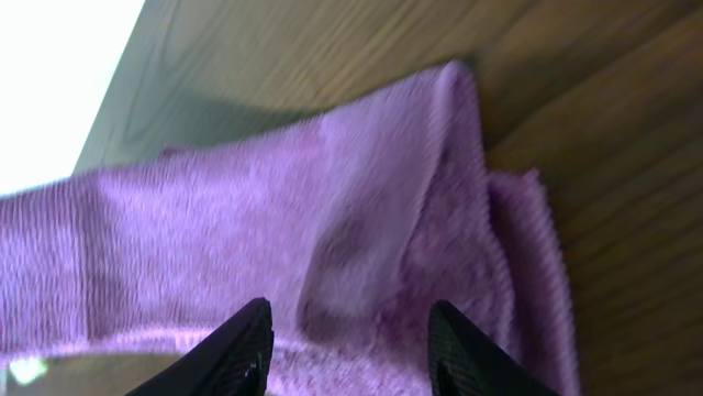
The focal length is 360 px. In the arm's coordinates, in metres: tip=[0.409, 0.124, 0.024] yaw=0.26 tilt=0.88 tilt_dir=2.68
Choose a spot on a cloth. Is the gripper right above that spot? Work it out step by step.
Cloth: at (345, 216)
Going straight down, the gripper lands at: (412, 309)
Offset right in the image ~ -0.026 m
Offset up in the image ~ 0.032 m
Image right, in the arm's axes = (cos(yaw), sin(yaw)) = (cos(0.26), sin(0.26)) = (0.966, 0.257)
Image up, in the arm's axes = (-sin(yaw), cos(yaw)) = (-0.257, 0.966)
Move = offset right * image right + offset up * image up = -0.026 * (0.966, 0.257) + 0.032 * (-0.257, 0.966) = (-0.033, 0.024) m
Goal = tip + move = (0.409, 0.124) + (-0.033, 0.024) = (0.376, 0.148) m
Distance to move = sqrt((-0.033)**2 + 0.024**2) = 0.041 m
Lined up (within 0.02 m)? 0.041 >= 0.02, so no
